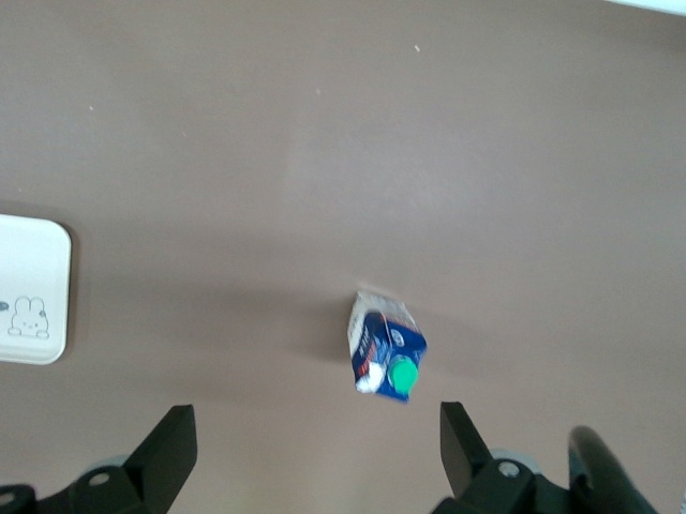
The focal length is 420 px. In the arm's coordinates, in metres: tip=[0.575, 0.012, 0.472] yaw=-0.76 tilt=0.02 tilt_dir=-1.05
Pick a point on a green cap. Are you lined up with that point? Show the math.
Green cap: at (403, 374)
Going straight down, the gripper lands at: (328, 260)
Gap right in the image: about 0.082 m
Gap up in the image: about -0.103 m
Image right, in the arm's axes = (cos(yaw), sin(yaw)) = (cos(-0.76), sin(-0.76)) = (0.725, -0.689)
Image up, in the arm's axes = (-sin(yaw), cos(yaw)) = (0.689, 0.725)
Move = gap right * image right + gap up * image up = 0.082 * (0.725, -0.689) + (-0.103) * (0.689, 0.725) = (-0.012, -0.131) m
New position = tip + move = (0.575, 0.012) + (-0.012, -0.131) = (0.563, -0.119) m
Length of the move = sqrt((-0.012)^2 + (-0.131)^2) = 0.132 m
Lined up (within 0.02 m)? 0.132 >= 0.02, so no
